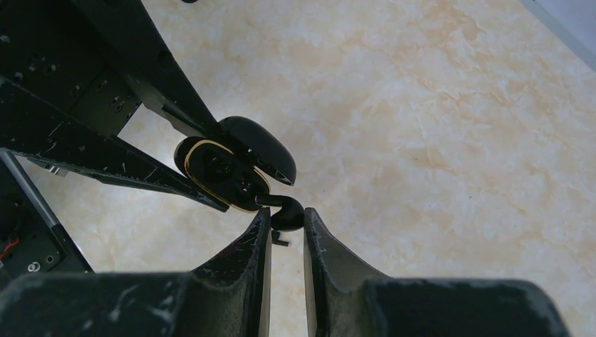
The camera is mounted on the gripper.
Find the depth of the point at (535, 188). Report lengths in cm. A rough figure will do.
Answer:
about 40 cm
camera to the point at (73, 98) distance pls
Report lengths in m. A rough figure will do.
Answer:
about 0.13 m
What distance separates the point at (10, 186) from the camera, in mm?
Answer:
about 428 mm
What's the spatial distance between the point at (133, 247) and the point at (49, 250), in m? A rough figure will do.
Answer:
about 0.12 m
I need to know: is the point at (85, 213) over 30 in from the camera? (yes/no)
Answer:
no
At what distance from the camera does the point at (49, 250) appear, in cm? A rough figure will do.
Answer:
about 42 cm
